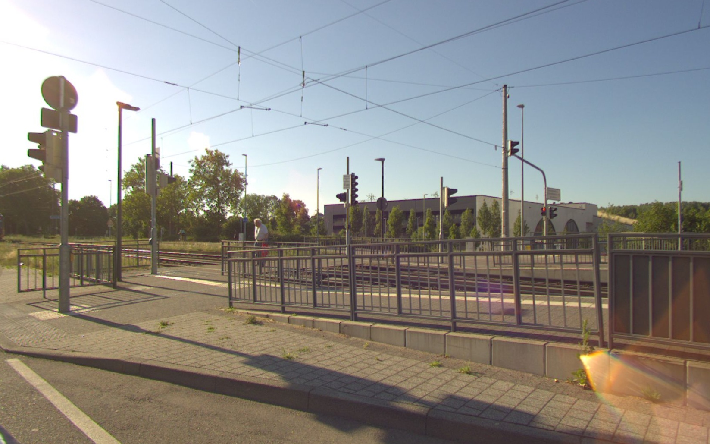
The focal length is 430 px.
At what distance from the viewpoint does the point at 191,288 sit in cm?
979

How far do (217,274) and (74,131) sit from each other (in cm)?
589

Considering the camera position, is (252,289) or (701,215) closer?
(252,289)

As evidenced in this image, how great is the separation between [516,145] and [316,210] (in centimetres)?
3492

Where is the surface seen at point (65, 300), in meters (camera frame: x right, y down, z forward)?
(-5.86, 1.54, 8.51)

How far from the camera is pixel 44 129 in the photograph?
702 centimetres

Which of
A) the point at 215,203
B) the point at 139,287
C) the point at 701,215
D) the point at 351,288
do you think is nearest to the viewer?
the point at 351,288

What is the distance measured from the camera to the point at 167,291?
9422mm

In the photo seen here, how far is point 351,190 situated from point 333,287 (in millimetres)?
9161

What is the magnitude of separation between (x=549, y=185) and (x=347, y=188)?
15281 mm

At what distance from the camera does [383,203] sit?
19745mm

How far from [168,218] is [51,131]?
6798 cm

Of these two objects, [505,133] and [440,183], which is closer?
[440,183]

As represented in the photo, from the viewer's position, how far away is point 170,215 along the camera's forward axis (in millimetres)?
61189

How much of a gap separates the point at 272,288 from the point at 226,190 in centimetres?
4563

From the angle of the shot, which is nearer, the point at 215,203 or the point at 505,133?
the point at 505,133

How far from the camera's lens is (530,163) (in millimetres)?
25757

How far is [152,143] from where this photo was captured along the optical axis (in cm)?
1259

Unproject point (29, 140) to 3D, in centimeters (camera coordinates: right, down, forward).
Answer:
(-541, -132, 699)

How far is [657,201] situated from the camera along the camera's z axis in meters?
30.1

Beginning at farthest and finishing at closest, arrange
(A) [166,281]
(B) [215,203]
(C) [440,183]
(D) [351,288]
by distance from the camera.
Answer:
(B) [215,203] > (C) [440,183] > (A) [166,281] > (D) [351,288]

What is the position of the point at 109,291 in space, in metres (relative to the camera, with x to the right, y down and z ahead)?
(-5.53, 1.51, 9.49)

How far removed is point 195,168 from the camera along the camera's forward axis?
2047 inches
